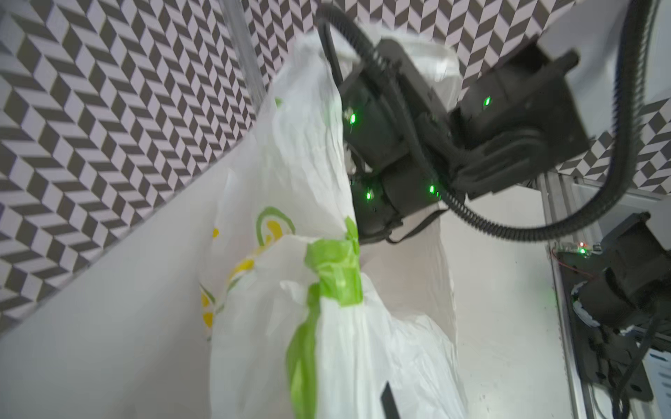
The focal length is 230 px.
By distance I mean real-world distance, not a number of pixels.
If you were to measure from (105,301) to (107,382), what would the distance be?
0.115 metres

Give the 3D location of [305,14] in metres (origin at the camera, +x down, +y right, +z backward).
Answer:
(-0.405, -0.106, -0.476)

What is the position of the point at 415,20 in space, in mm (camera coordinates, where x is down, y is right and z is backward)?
(-349, 105, -423)

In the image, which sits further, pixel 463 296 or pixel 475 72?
pixel 475 72

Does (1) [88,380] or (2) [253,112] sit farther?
(2) [253,112]

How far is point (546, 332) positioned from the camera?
31.8 cm

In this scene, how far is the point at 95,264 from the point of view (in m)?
0.374

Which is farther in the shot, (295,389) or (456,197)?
(456,197)

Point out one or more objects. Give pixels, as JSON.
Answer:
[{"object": "green band", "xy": [334, 276]}]

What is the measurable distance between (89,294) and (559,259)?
724mm

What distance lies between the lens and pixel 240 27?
0.516 m

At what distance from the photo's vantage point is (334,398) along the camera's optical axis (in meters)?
0.062

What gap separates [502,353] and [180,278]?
474mm

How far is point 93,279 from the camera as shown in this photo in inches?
14.16

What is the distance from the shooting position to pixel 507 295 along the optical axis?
0.349m

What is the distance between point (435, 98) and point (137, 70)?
0.492 m

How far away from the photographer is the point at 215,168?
523 mm

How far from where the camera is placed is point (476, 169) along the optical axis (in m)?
0.162
